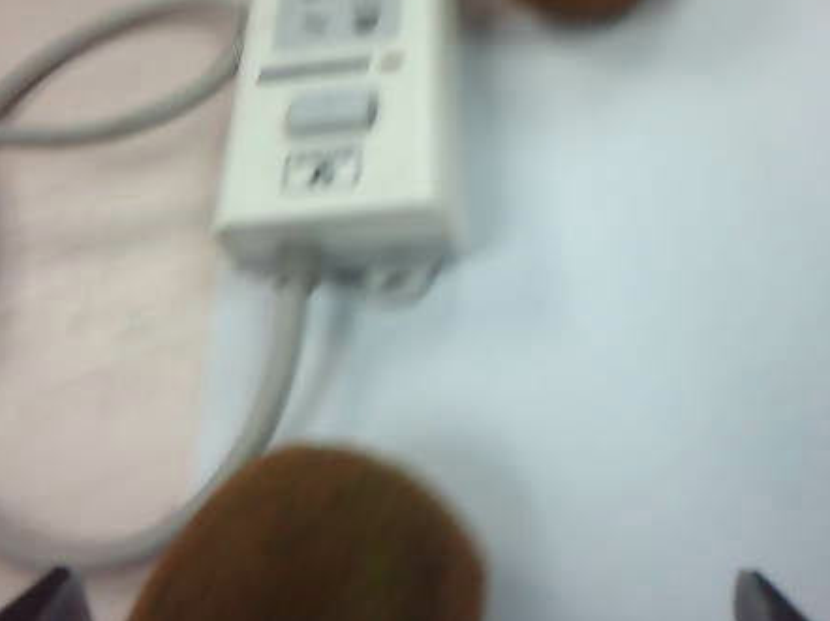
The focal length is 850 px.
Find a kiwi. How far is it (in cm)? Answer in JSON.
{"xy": [323, 576], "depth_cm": 13.4}
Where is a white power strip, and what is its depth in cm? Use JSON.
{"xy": [340, 156], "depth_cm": 20.2}
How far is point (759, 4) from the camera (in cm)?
26.0
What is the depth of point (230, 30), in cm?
29.0
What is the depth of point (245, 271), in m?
0.232
